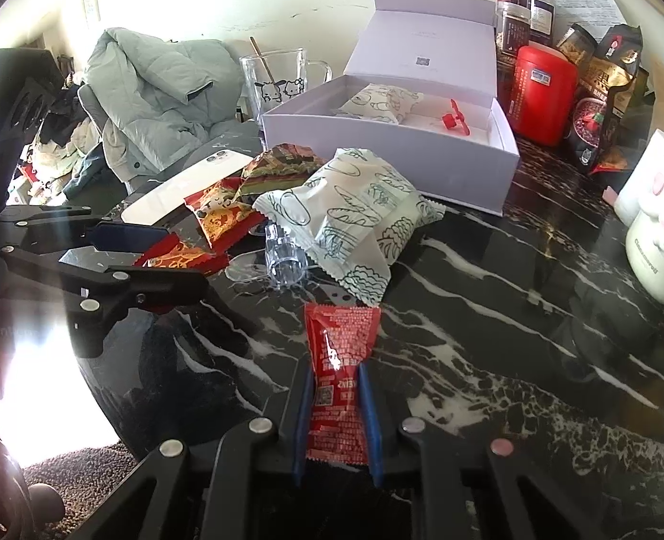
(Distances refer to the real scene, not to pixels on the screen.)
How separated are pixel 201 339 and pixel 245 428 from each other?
100 mm

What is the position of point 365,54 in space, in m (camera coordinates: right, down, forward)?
(0.051, -0.338, 0.366)

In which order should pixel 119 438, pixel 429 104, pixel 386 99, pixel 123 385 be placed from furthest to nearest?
1. pixel 429 104
2. pixel 386 99
3. pixel 123 385
4. pixel 119 438

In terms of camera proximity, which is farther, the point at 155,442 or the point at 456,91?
the point at 456,91

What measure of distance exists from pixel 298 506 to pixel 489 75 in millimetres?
504

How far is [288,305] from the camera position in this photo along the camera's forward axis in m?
0.168

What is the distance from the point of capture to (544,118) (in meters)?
0.306

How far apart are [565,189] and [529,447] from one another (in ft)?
0.985

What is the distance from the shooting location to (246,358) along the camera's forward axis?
0.480ft

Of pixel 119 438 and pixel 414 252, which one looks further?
pixel 414 252

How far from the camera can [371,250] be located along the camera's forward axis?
152 millimetres

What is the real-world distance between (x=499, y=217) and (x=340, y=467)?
8.58 inches

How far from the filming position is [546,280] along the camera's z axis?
0.169 meters

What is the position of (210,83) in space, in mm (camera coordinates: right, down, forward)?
(-351, -550, 675)

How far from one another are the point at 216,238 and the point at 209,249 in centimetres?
1.7

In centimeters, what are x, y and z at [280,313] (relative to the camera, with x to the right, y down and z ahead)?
(-2.9, 2.5, 16.4)

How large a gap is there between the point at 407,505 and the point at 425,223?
0.172 m

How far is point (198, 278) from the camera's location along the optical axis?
0.434 ft

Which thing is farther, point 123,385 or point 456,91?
point 456,91

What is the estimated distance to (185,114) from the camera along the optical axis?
699 millimetres

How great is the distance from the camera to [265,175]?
0.614 ft

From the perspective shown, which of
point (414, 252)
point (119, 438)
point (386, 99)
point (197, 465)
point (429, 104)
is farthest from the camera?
point (429, 104)

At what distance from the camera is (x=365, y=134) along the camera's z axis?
216 millimetres
